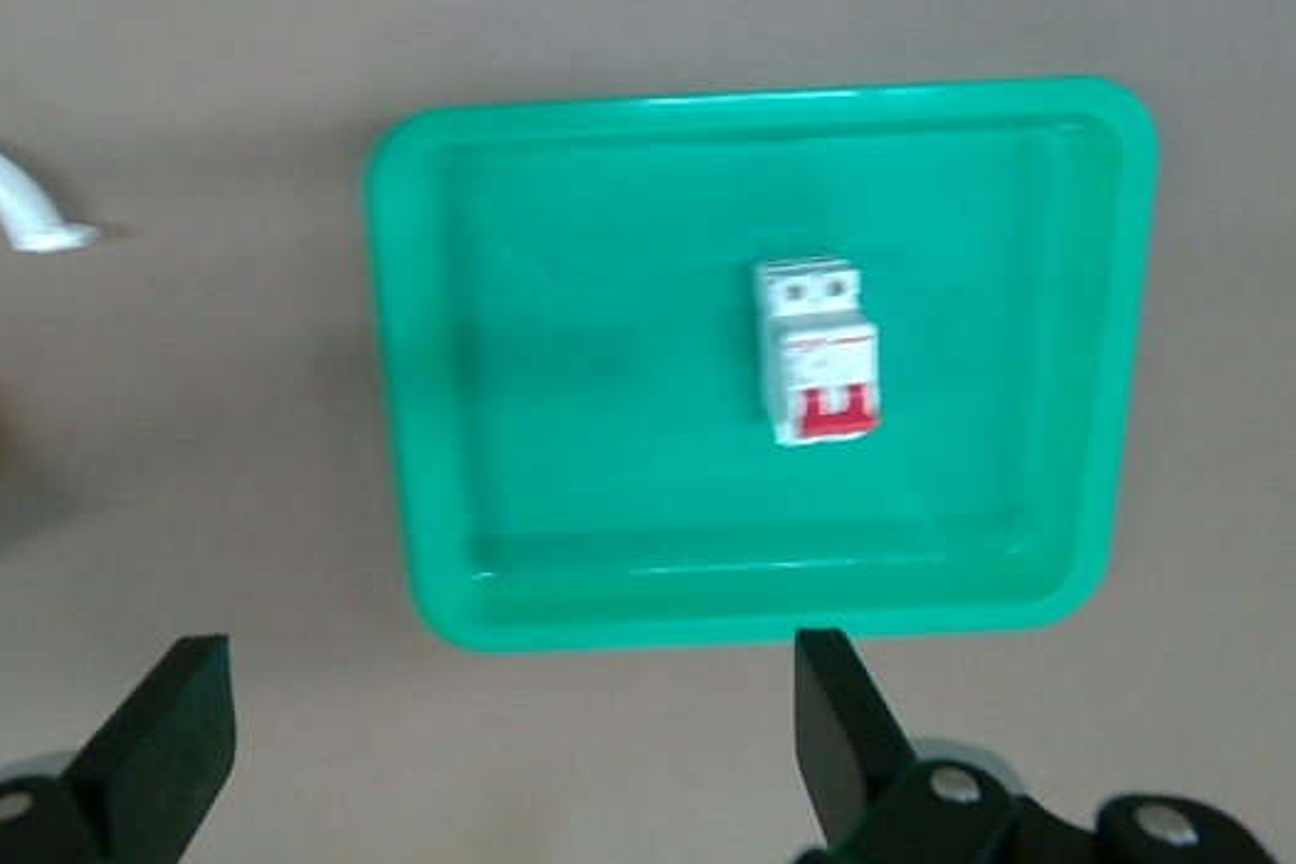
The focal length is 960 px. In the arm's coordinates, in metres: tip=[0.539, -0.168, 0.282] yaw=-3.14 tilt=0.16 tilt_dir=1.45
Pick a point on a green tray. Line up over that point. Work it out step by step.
Green tray: at (601, 492)
Where the gripper would land: (558, 257)
Gap right in the picture ~ 0.019 m
Gap up in the picture ~ -0.121 m
Picture right, in the arm's axes = (cos(yaw), sin(yaw)) = (cos(-3.14), sin(-3.14)) = (-1.000, -0.002)
Picture up, in the arm's axes = (-sin(yaw), cos(yaw)) = (0.002, -1.000)
Move = gap right * picture right + gap up * picture up = 0.019 * (-1.000, -0.002) + (-0.121) * (0.002, -1.000) = (-0.019, 0.121) m
Goal = tip + move = (0.539, -0.168) + (-0.019, 0.121) = (0.520, -0.047) m
Length of the move = sqrt((-0.019)**2 + 0.121**2) = 0.122 m
Lined up already (within 0.02 m)? 0.122 >= 0.02, so no
